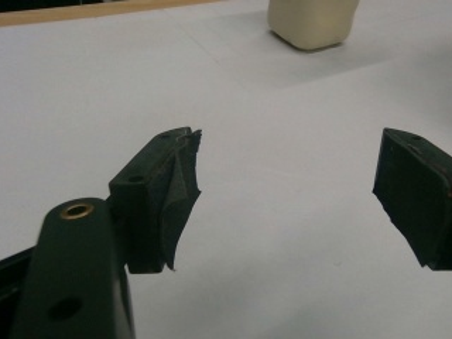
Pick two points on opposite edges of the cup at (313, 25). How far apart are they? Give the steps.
Real size: about 9.3 cm
Opposite edges: (269, 25), (351, 25)
Apparent size = 351 - 269 = 82 px
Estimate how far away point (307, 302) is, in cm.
15.6
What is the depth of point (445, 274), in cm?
17.4
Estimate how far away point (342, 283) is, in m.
0.165
